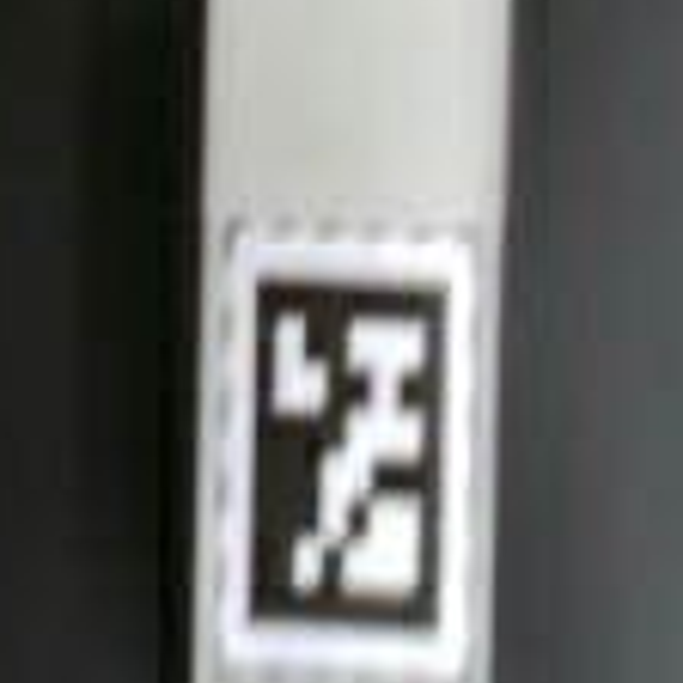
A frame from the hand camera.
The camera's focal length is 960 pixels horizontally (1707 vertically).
* **which nearer the surface at (240, 600) or the surface at (515, 125):** the surface at (240, 600)
* **measured depth of the surface at (600, 649):** 0.136 meters
* **d(the surface at (3, 137), the surface at (679, 240)):** 0.091 meters
* **the surface at (405, 649) camera distance:** 0.100 meters
* **depth reading for the surface at (679, 240):** 0.137 meters
* **camera depth of the surface at (149, 234):** 0.127 meters
* **the surface at (3, 137) distance from viewpoint:** 0.124 meters
